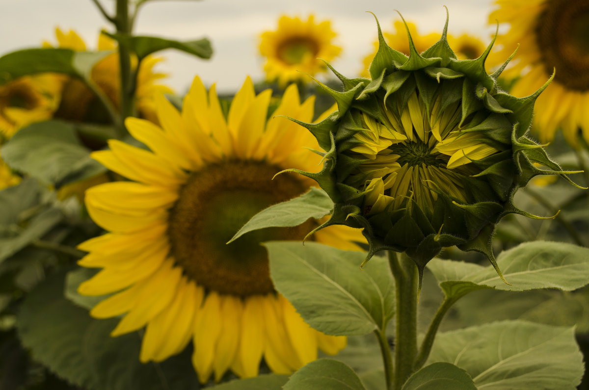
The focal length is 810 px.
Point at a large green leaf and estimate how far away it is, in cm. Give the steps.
Location: (333, 287)
Opposite edges: (268, 257), (393, 314)
Size in the image = √((393 − 268)² + (314 − 257)²) = 137 px
Physical size ≈ 8.0 cm
Distance = focal length × physical size / size in the image = 810 × 8.0 / 137 = 47.3 cm
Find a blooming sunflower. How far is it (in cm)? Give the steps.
Location: (197, 232)
Opposite edges: (199, 79), (203, 381)
Size in the image = √((203 − 199)² + (381 − 79)²) = 302 px
Physical size ≈ 22.6 cm
Distance = focal length × physical size / size in the image = 810 × 22.6 / 302 = 60.6 cm
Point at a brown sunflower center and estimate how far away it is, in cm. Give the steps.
Location: (224, 219)
Opposite edges: (204, 286), (257, 162)
Size in the image = √((257 − 204)² + (286 − 162)²) = 135 px
Physical size ≈ 10.4 cm
Distance = focal length × physical size / size in the image = 810 × 10.4 / 135 = 62.4 cm
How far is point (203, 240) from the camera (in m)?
0.640
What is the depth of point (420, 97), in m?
0.387
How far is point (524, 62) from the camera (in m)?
0.841
